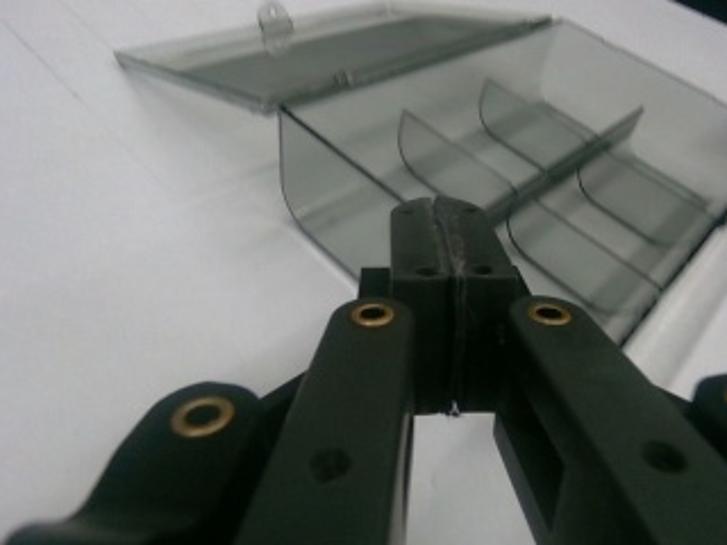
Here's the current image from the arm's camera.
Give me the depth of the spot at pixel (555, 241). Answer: Approx. 19.4 cm.
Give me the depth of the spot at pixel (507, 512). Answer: Approx. 12.8 cm.
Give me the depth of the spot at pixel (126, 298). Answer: Approx. 15.8 cm.
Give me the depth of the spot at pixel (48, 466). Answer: Approx. 12.3 cm.
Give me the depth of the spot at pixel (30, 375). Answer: Approx. 13.8 cm.
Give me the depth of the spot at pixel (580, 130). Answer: Approx. 26.4 cm.
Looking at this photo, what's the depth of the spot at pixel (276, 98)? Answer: Approx. 16.5 cm.
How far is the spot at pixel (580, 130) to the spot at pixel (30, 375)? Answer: Approx. 26.6 cm.
